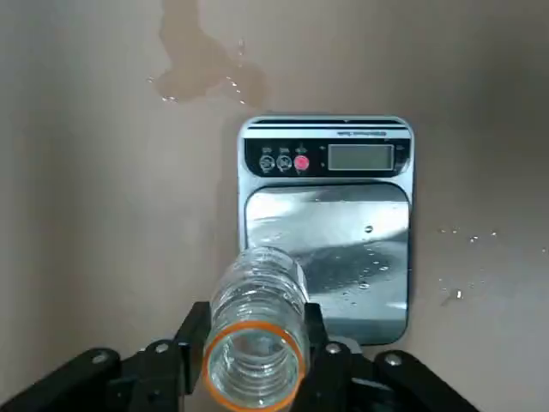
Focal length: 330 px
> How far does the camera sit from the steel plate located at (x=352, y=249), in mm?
Somewhere near 274mm.
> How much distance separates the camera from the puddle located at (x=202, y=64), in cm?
Looks like 29.0cm.
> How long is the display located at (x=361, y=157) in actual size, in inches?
I'd put the display located at (x=361, y=157) at 2.1in.
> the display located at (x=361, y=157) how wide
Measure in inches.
0.8in, roughly.
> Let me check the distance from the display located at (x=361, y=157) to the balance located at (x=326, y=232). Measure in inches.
2.7in
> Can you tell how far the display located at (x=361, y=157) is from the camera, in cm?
Roughly 27.9cm from the viewpoint.
